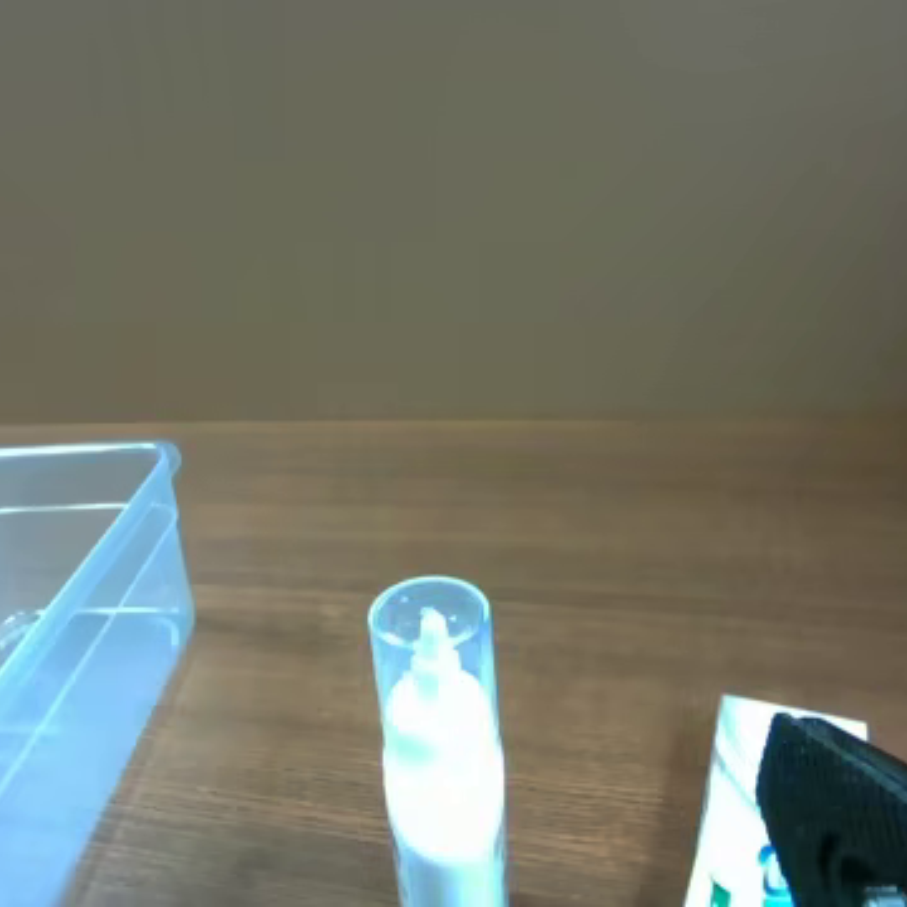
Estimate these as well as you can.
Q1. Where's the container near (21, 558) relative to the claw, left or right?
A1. left

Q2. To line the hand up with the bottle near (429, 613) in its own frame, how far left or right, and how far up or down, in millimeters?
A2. right by 9 and down by 44

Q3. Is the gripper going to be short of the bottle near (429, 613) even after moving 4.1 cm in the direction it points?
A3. Yes

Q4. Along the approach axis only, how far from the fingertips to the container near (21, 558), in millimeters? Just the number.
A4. 293

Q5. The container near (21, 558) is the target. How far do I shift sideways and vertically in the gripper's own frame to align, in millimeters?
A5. left by 196 and down by 158

